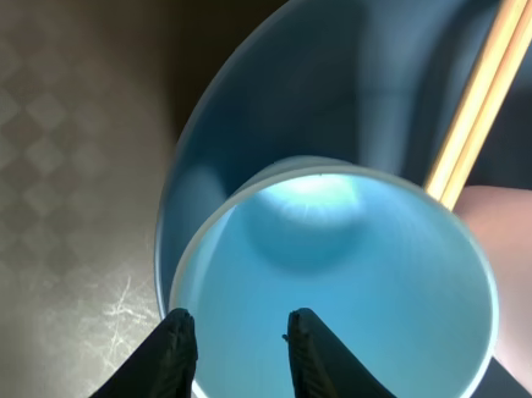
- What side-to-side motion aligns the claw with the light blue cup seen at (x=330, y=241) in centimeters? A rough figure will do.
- It's 4cm right.
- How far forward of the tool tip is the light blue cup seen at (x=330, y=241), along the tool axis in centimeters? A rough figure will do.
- It's 6cm.
